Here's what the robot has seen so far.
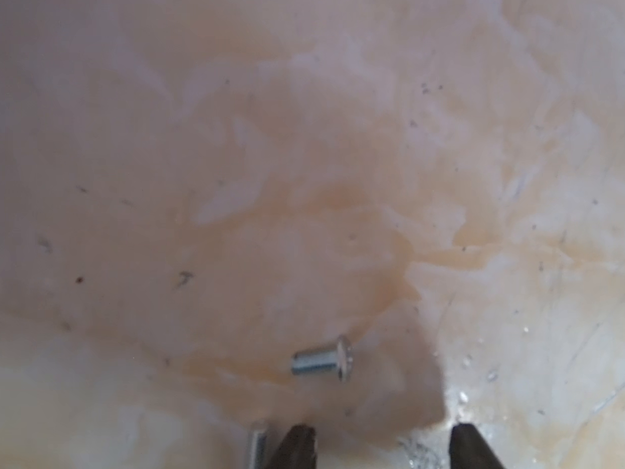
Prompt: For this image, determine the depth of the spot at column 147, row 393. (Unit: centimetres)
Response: 9.7 centimeters

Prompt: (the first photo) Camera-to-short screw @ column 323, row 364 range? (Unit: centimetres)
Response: 9.5 centimeters

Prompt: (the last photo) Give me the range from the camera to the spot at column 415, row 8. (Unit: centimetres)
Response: 8.5 centimeters

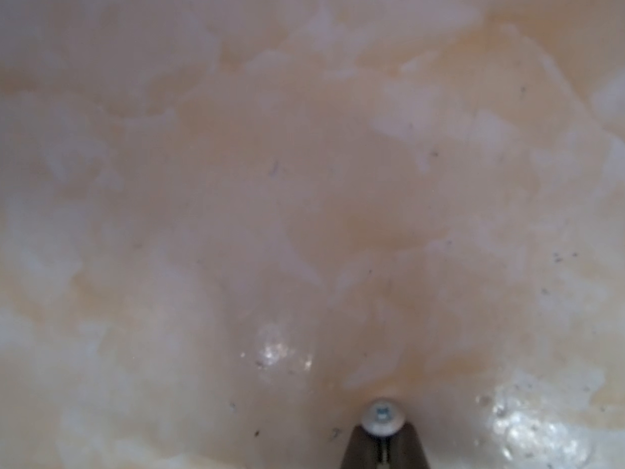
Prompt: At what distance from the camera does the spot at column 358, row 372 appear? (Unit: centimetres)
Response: 9.3 centimeters

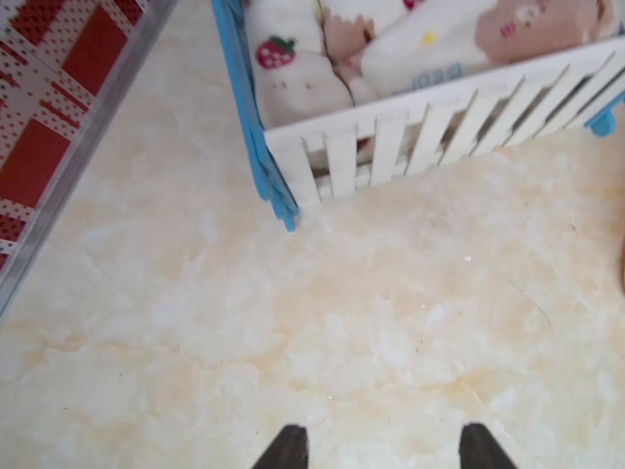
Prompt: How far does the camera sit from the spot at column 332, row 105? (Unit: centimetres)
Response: 26.3 centimeters

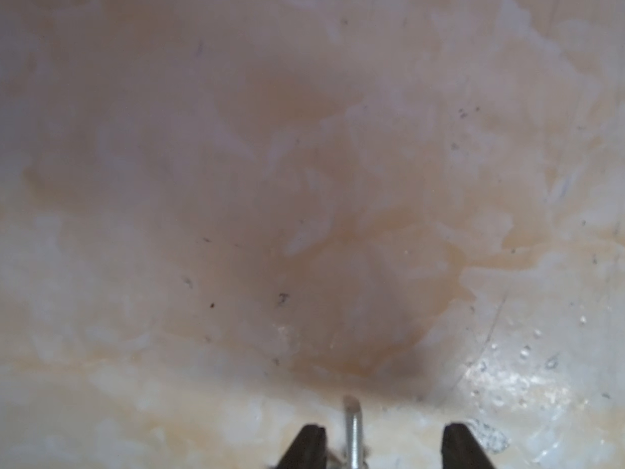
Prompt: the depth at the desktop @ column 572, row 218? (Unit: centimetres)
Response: 9.0 centimeters

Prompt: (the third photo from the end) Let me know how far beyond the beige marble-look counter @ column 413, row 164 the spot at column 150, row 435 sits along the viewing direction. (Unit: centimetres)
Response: 2.8 centimeters

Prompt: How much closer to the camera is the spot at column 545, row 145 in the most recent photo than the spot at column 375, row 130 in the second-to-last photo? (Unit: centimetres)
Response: 11.8 centimeters

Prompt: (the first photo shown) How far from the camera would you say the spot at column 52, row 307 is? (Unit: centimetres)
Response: 9.6 centimeters

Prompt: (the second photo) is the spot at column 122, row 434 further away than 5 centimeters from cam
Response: yes

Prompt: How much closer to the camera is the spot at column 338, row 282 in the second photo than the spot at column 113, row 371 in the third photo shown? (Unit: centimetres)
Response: 19.4 centimeters

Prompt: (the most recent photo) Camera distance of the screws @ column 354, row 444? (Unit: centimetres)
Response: 11.6 centimeters

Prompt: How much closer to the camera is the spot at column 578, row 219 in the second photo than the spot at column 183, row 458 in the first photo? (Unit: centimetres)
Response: 2.4 centimeters

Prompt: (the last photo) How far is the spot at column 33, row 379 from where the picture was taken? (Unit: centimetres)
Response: 13.8 centimeters

